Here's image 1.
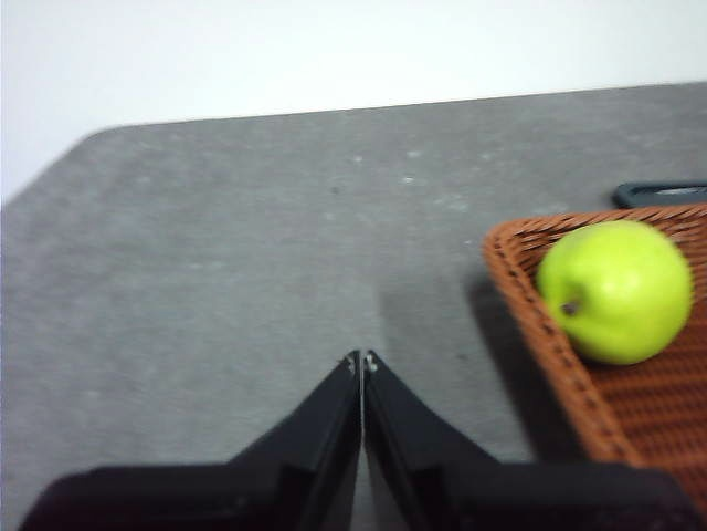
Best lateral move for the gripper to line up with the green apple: right.
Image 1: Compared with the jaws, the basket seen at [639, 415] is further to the right in the image.
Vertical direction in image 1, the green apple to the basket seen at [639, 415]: down.
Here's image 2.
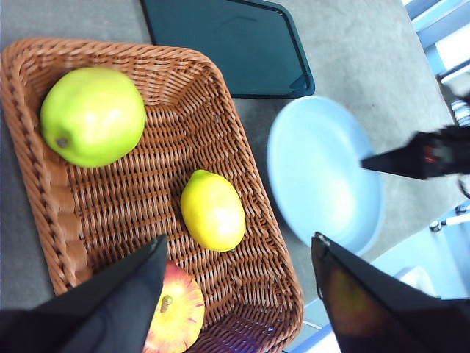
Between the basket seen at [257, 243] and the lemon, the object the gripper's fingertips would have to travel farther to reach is the basket.
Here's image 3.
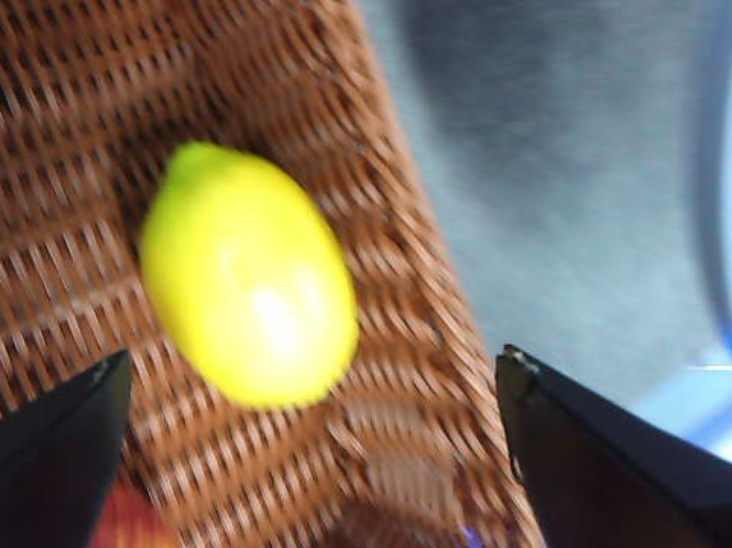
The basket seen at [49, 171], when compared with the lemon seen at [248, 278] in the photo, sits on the left.
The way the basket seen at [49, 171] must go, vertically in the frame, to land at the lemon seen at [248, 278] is down.
